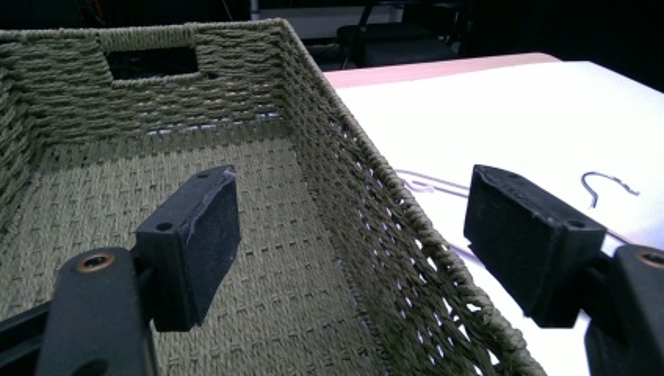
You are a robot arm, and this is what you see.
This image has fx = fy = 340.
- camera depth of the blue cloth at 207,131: No blue cloth in this image
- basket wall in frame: Yes
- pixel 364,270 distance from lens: 22.5cm
